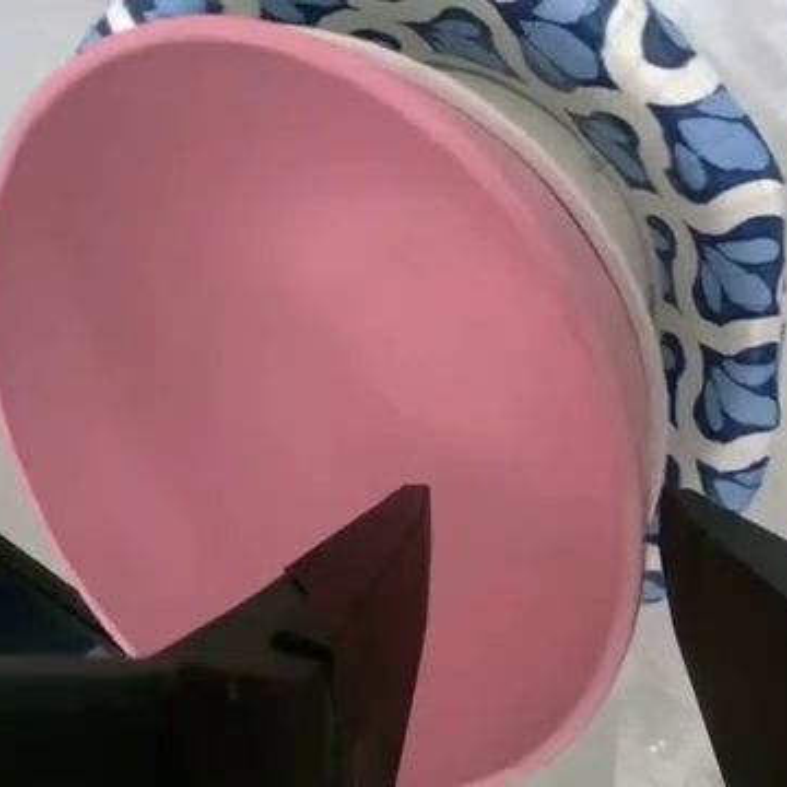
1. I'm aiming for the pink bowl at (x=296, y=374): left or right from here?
left
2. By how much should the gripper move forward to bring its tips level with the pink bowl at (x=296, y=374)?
about 7.4 cm
